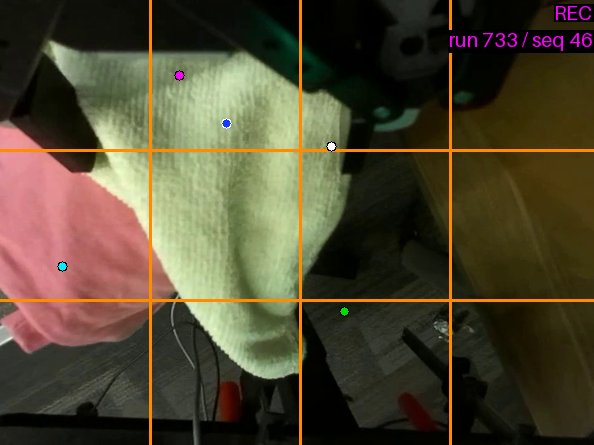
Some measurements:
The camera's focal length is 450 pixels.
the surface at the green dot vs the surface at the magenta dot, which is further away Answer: The surface at the green dot.
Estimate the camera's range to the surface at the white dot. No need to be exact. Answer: Roughly 15 centimetres.
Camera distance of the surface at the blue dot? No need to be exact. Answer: Roughly 14 centimetres.
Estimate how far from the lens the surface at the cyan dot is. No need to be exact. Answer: Roughly 17 centimetres.
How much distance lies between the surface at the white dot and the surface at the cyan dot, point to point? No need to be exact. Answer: Roughly 11 centimetres.
